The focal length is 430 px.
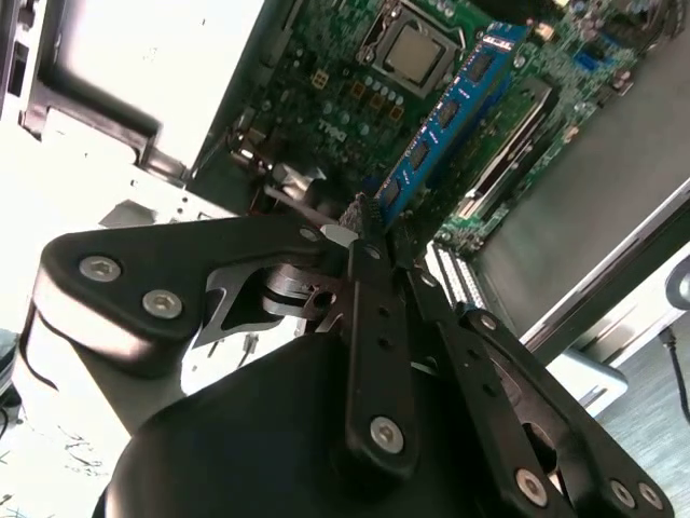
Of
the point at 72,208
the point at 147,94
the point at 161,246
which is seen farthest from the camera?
the point at 72,208

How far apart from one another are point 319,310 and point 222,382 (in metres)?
0.05

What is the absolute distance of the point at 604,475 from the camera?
8.3 centimetres

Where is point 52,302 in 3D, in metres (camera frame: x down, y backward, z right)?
(0.008, -0.072, -0.050)

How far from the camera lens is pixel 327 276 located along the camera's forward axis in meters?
0.12

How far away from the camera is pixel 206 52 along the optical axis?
0.20 meters

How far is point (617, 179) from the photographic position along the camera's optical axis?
30.1 centimetres

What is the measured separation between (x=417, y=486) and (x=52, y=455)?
2.22 metres

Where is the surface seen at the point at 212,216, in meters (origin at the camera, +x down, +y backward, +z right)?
(-0.021, -0.234, -0.071)

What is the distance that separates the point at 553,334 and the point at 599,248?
68mm

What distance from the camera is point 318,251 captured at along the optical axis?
0.12m

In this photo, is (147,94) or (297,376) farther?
(147,94)

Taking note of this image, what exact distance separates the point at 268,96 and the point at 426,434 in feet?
1.06

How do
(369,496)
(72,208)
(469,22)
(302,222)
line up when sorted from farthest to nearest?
1. (469,22)
2. (72,208)
3. (302,222)
4. (369,496)

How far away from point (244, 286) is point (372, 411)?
5.6 cm

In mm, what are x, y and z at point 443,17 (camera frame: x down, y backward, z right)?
(-178, -317, 75)

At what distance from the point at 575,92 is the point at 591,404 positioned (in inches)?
15.08

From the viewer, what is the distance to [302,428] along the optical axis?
0.07 m

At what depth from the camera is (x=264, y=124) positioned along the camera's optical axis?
359 mm

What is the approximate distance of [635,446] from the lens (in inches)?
76.61

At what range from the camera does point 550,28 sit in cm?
30.5

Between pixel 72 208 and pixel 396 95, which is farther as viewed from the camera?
pixel 396 95
